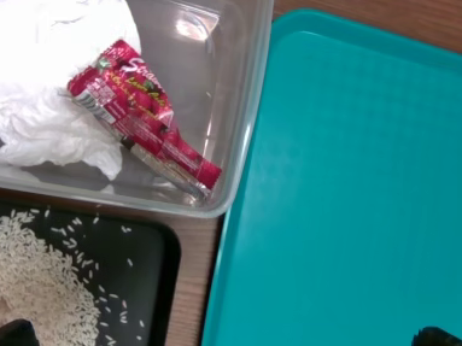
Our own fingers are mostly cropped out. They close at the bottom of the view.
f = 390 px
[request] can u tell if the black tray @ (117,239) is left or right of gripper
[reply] Left, no doubt.
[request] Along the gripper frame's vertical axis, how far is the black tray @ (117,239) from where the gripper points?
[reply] Go 10.3 centimeters down.
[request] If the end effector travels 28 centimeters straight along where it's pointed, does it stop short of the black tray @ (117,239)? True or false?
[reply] false
